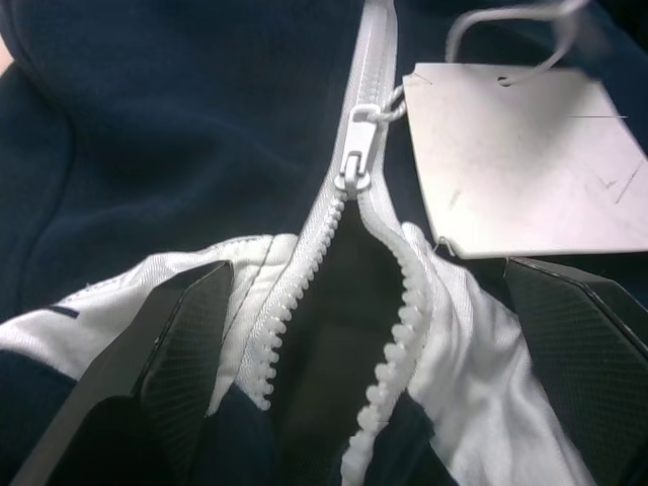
Depth check: which is nearer the camera, point (62, 332) or point (150, 69)? Point (62, 332).
Estimate the true distance between point (298, 280) and point (62, 332). Approx. 5.0 cm.
Estimate how far from the lens point (302, 44) is. Approx. 13.0 cm.
whats closer to the camera point (280, 90) or point (286, 360) Point (286, 360).
Less than 4.6 cm between the lens and point (298, 280)? No.
If you stretched a string from point (286, 360) straight to point (481, 289), how long would it be? Approx. 5.1 cm.
How far does the camera sit from point (481, 289)? Approx. 9.9 cm.
